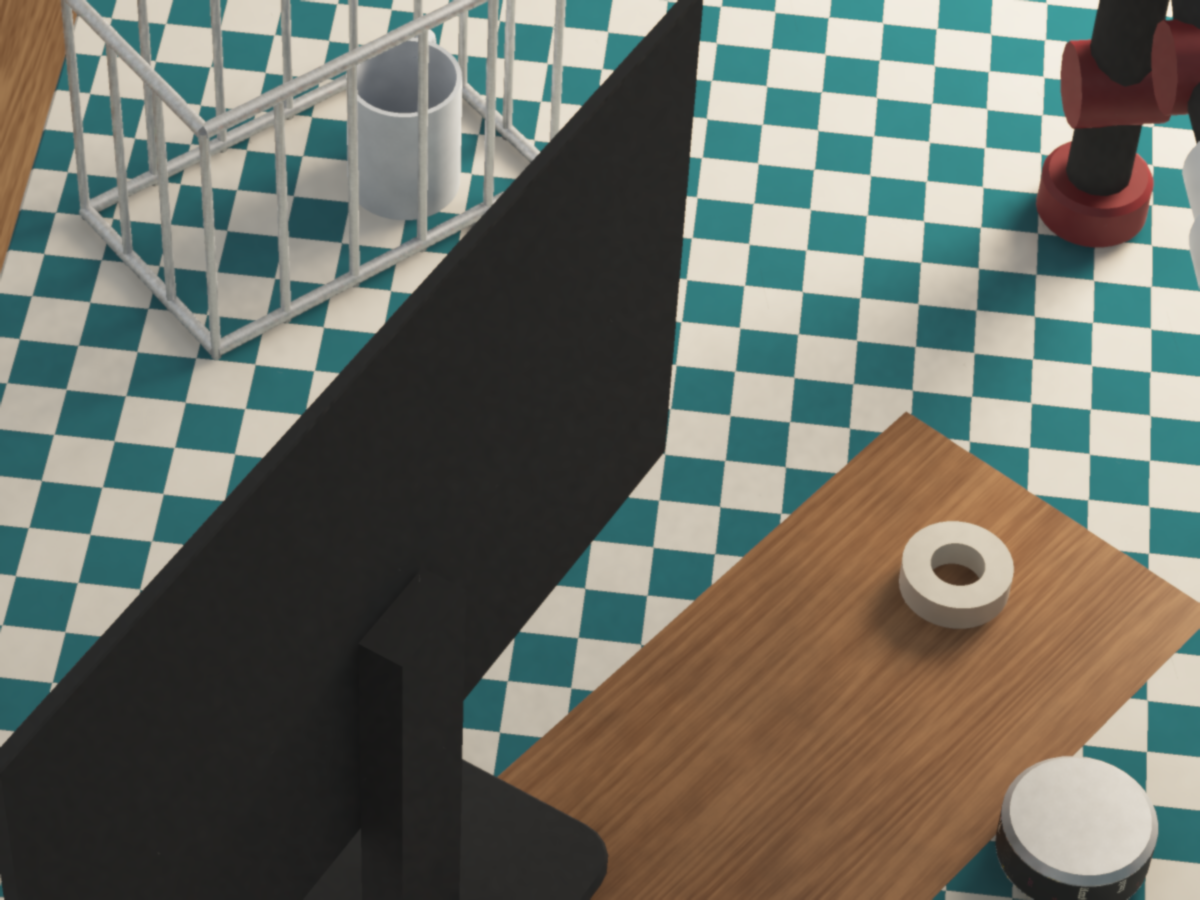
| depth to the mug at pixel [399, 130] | 223 centimetres |
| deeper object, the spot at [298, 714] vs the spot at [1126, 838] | the spot at [1126, 838] |
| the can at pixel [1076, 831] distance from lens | 196 centimetres |
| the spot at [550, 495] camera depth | 187 centimetres |
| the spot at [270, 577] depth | 159 centimetres |
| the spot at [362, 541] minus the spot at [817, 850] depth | -32 centimetres |
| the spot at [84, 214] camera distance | 227 centimetres |
